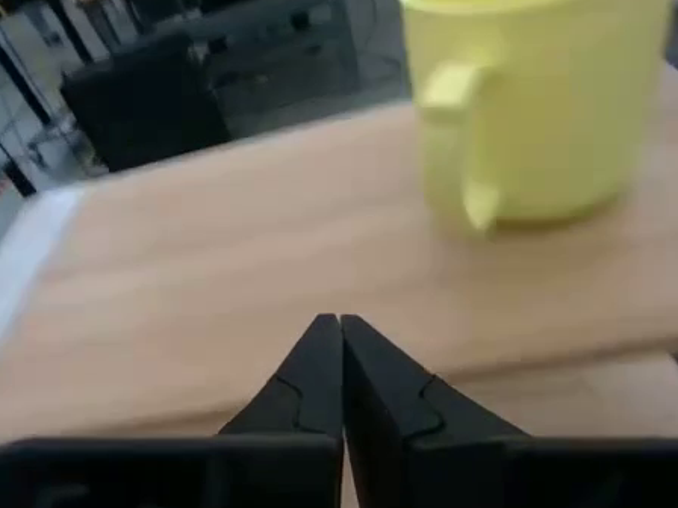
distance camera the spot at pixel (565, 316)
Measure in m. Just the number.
0.175
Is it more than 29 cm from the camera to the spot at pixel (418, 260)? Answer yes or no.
No.
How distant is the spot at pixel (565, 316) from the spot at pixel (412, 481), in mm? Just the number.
133
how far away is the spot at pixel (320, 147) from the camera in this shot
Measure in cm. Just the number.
28.9
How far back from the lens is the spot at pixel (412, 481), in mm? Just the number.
62
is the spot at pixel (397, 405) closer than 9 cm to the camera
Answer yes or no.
Yes.
